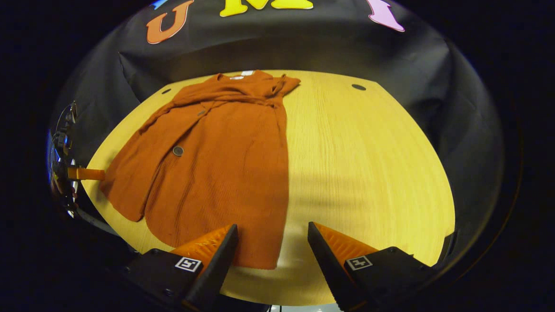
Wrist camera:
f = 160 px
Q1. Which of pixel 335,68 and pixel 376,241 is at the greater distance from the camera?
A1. pixel 335,68

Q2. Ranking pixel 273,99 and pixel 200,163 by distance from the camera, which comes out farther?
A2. pixel 273,99

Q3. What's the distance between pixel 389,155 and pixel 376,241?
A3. 171 millimeters

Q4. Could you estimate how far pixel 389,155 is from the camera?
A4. 222 millimeters

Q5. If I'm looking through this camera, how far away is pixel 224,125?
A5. 270 millimeters

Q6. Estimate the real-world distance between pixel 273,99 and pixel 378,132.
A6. 253 millimeters

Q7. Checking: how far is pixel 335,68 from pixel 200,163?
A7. 633 millimeters

